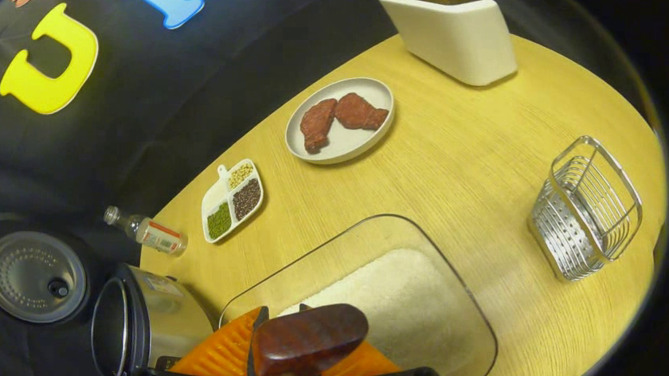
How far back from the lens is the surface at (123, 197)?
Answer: approx. 0.566 metres
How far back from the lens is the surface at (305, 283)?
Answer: approx. 0.302 metres
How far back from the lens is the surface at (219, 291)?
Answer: approx. 0.368 metres
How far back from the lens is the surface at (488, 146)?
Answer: approx. 0.284 metres
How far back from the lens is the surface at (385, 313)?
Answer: approx. 0.229 metres
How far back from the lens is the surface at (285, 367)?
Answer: approx. 0.061 metres
